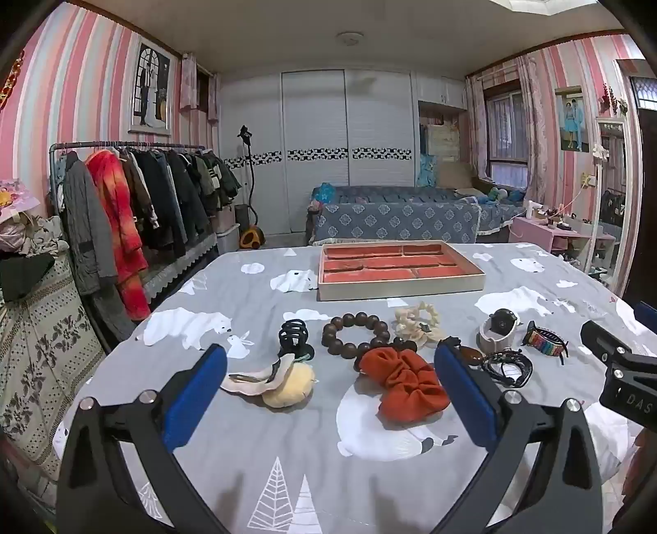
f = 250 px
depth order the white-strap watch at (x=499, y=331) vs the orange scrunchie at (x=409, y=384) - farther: white-strap watch
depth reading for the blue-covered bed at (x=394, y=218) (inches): 69
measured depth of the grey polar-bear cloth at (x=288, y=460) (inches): 7
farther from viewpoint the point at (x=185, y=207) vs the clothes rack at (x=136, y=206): point at (x=185, y=207)
